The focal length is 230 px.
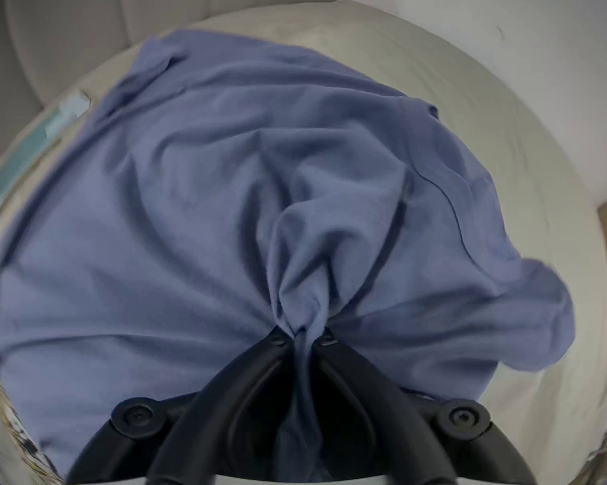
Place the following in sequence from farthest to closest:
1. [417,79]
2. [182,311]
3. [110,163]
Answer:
1. [417,79]
2. [110,163]
3. [182,311]

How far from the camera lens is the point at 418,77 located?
0.222 m

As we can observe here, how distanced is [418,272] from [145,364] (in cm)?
18.1

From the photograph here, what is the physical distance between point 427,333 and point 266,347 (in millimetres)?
97

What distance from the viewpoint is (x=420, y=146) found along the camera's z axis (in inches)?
5.80

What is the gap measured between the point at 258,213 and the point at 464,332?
15.3 cm

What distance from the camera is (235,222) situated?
0.127 metres

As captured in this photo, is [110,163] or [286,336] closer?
[286,336]

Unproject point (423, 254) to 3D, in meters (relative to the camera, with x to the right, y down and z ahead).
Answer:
(0.073, 0.008, 0.127)

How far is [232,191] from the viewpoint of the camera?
0.436ft

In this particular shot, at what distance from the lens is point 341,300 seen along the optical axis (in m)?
0.116

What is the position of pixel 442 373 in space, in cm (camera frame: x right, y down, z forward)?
(8.7, 8.4, 11.1)

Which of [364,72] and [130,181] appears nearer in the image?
[130,181]

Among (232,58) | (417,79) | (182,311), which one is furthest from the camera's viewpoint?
(417,79)

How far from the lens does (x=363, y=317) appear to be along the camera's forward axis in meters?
0.128

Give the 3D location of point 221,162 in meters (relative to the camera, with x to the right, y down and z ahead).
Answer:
(-0.055, -0.053, 0.138)

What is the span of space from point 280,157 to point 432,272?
0.390 feet

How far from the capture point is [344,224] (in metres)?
0.115

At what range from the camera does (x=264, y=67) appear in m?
0.163

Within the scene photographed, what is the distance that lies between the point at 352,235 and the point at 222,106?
0.141 m

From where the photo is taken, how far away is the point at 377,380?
0.210 ft

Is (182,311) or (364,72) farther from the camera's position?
(364,72)

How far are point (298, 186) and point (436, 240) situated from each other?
0.095m
